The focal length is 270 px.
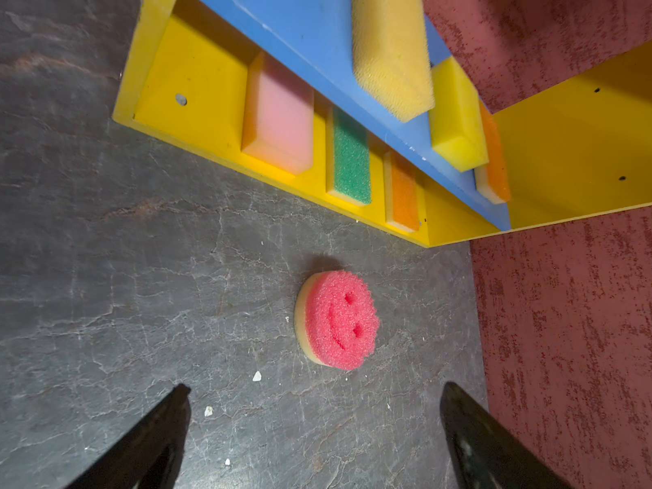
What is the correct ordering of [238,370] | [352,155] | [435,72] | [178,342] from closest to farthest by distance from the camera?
[178,342]
[238,370]
[435,72]
[352,155]

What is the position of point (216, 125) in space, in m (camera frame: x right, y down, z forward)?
(-0.105, -0.107, 0.259)

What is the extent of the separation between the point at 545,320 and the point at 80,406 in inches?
31.73

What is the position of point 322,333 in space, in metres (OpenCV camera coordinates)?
(-0.005, 0.085, 0.280)

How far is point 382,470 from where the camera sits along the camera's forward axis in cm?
35.6

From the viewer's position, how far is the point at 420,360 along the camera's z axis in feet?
1.524

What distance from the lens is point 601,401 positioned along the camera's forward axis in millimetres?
558

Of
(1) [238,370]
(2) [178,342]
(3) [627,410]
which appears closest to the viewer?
(2) [178,342]

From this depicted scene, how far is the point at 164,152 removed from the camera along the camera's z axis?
23.3cm

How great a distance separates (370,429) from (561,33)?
65.3 centimetres

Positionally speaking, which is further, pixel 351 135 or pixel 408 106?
pixel 351 135

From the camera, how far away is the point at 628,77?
0.377 m

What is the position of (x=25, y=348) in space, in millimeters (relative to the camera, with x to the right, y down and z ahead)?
(-180, 58, 158)

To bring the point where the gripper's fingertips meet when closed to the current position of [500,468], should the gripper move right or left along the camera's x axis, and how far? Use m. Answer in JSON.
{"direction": "right", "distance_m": 0.046}

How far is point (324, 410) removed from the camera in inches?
12.12

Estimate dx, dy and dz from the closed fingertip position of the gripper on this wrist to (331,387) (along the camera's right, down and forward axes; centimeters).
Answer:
(1.0, 10.4, 22.7)

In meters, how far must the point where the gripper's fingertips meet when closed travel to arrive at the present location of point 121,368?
0.171

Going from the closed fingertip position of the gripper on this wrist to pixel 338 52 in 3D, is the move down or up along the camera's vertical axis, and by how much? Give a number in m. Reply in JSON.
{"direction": "up", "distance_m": 0.173}

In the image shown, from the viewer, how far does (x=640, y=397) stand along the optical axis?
52.5 cm

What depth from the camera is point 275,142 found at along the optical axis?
0.881ft

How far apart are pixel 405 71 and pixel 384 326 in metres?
0.317

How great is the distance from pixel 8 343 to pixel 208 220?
145 mm

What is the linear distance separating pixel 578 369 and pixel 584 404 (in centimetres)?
6.1

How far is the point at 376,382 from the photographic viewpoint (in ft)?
1.236

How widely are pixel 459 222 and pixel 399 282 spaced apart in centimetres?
15.7

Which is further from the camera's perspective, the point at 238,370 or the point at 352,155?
the point at 352,155

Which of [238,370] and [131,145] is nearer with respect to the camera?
[131,145]
